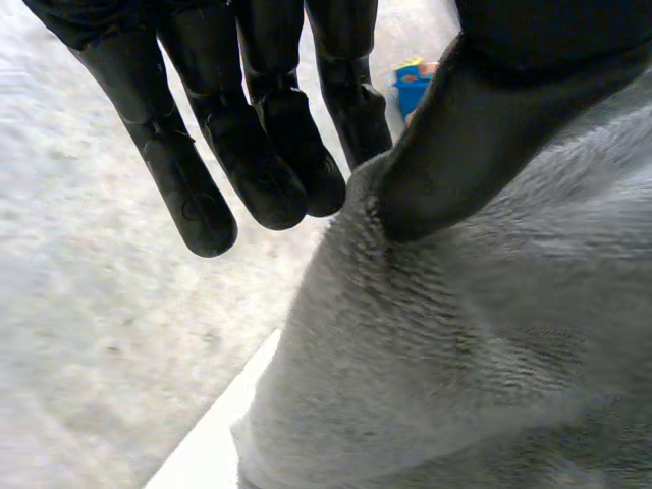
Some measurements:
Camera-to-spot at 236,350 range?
Approx. 0.624 meters
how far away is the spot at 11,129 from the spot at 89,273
Approx. 0.205 meters
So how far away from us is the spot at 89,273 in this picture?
Approx. 0.511 meters
